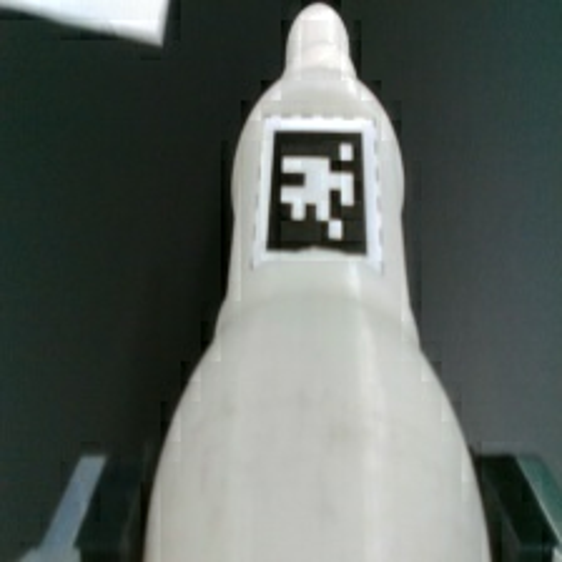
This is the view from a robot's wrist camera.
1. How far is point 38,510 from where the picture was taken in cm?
14.5 cm
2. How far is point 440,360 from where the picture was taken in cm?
17.0 cm
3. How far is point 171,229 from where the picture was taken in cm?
17.6 cm
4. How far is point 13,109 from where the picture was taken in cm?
18.7 cm
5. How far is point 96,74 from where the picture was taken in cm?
19.5 cm
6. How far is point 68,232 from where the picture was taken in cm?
17.3 cm
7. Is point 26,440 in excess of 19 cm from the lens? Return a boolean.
False
